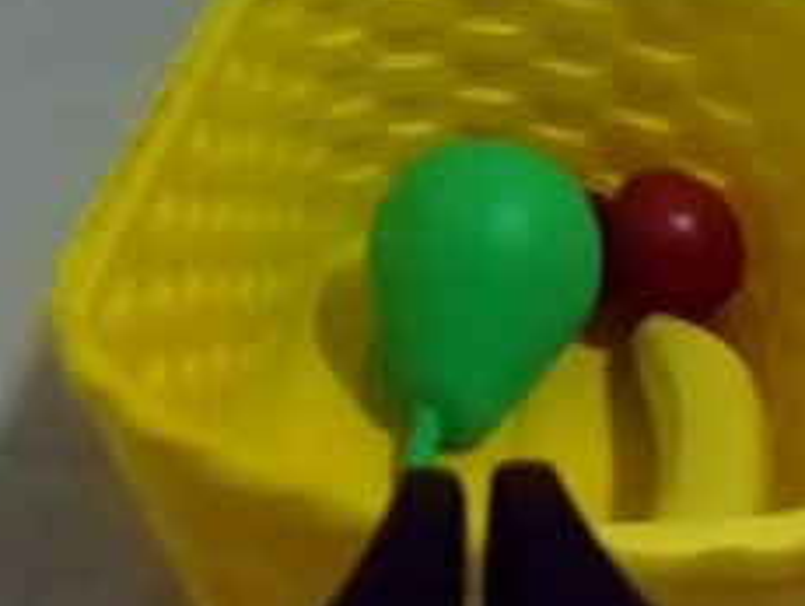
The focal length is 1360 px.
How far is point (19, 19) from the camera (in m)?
0.55
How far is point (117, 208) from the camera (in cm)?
28.9
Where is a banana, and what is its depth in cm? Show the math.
Pixel: (687, 425)
Edges: (649, 420), (761, 413)
Size in the image = sqrt((761 - 649)**2 + (420 - 413)**2) = 112 px
Real size ~ 3.0 cm
Depth = focal length * real size / size in the image = 1360 * 3.0 / 112 = 36.4 cm
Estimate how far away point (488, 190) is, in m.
0.35
